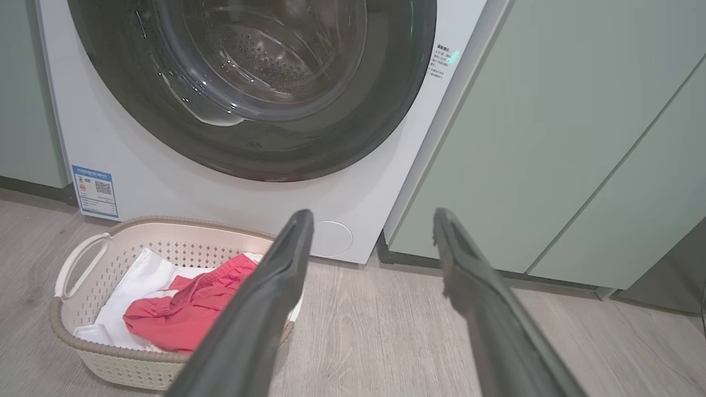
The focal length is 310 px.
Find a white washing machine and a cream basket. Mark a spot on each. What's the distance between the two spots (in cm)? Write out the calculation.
White washing machine: pixel (250, 76), depth: about 51.2 cm
Cream basket: pixel (195, 243), depth: about 54.3 cm
Offset in the image plane: about 30.6 cm
Depth offset = 54.3 - 51.2 = 3.1 cm
Total distance = sqrt(offset in the image plane^2 + depth offset^2) = sqrt(30.6^2 + 3.1^2) = 30.8 cm
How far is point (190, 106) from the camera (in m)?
0.482
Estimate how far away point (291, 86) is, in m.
0.521
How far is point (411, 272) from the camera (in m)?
0.820
